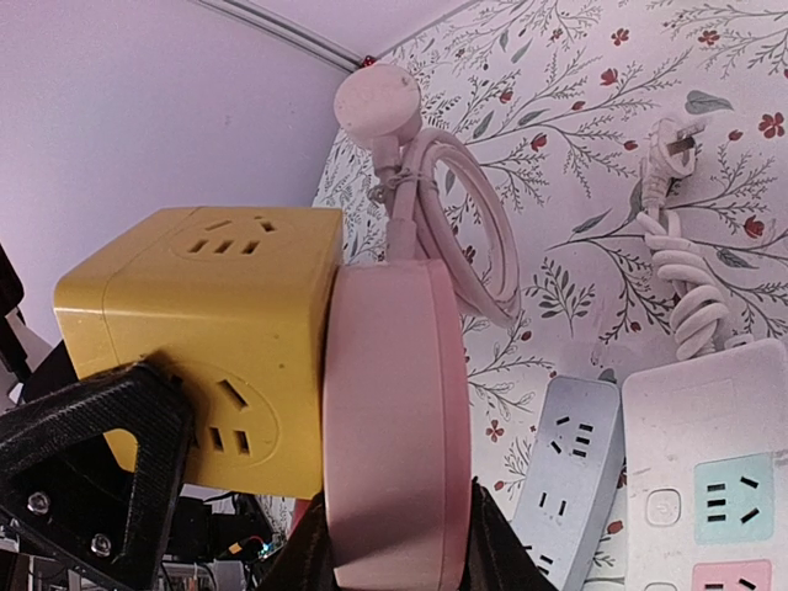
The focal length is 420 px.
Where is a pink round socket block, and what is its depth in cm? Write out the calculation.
Pixel: (395, 390)
Edges: (324, 428), (468, 424)
Size in pixels = √((468 − 324)² + (428 − 424)²) = 144 px
Physical size ≈ 2.7 cm
Distance from the camera = focal length × physical size ÷ size in pixels = 420 × 2.7 ÷ 144 = 7.9 cm
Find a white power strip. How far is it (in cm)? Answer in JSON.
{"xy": [704, 418], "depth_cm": 13.2}
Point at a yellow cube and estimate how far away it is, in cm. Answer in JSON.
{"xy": [214, 294], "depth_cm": 7.2}
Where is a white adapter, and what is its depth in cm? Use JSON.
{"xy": [570, 485], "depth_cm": 17.6}
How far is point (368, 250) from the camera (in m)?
0.460
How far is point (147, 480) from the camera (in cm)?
7.7
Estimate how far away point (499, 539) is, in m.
0.068
